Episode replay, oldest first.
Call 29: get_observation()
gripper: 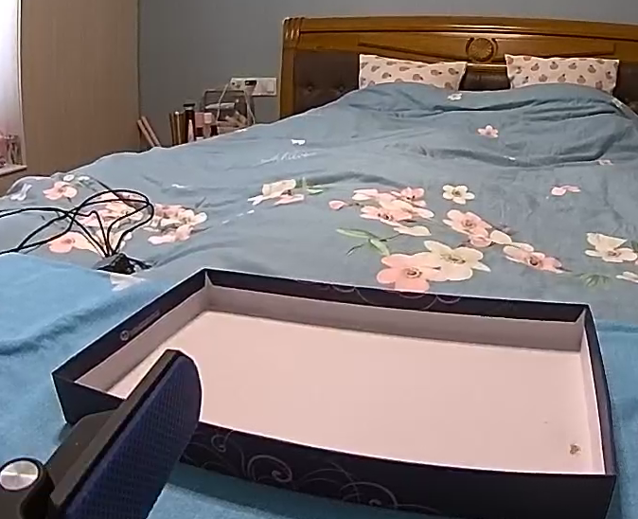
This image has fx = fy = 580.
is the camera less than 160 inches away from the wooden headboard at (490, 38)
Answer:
Yep.
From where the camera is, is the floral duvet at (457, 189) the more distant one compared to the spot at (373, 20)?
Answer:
Nope.
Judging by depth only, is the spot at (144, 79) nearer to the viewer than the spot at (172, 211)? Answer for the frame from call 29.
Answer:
Nope.
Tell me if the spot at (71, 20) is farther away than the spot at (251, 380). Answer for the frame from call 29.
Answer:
Yep.
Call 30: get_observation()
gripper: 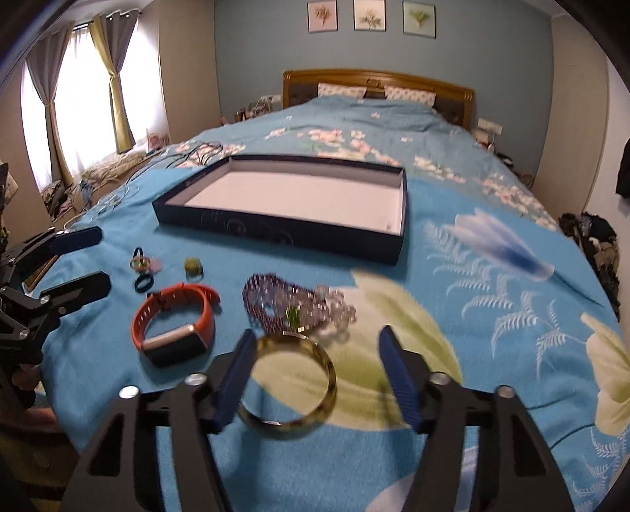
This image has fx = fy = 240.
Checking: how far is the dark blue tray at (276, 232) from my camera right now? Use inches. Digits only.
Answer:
8.6
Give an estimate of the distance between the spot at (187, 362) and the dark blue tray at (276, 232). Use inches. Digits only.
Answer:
5.3
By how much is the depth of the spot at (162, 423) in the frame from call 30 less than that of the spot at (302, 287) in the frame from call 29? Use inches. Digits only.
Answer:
15.2
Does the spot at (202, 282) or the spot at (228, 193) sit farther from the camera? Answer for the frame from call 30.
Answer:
spot at (228, 193)
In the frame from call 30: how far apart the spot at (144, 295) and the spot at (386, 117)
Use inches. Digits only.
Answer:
68.6
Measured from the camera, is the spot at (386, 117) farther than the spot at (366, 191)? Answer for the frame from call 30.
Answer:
Yep.
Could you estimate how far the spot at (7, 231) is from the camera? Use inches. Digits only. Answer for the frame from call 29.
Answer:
37.2
